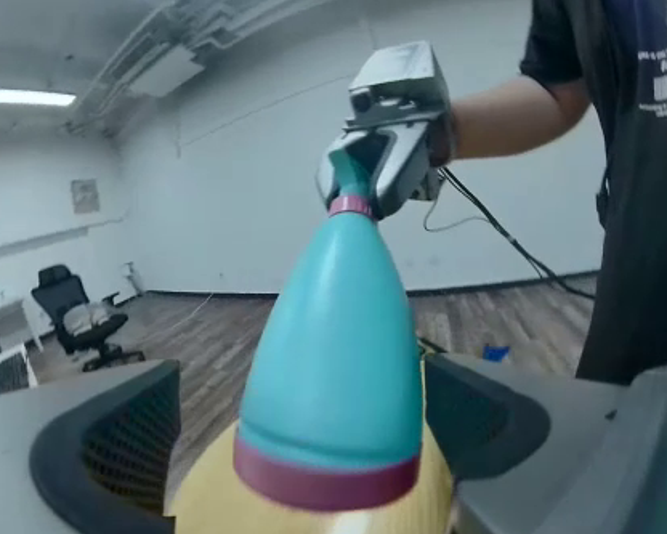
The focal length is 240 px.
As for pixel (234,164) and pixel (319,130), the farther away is pixel (234,164).
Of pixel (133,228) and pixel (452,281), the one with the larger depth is pixel (133,228).
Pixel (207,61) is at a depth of 7.2 ft.
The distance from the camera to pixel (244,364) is 5.9 ft.
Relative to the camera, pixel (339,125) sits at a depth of 6.9 ft.
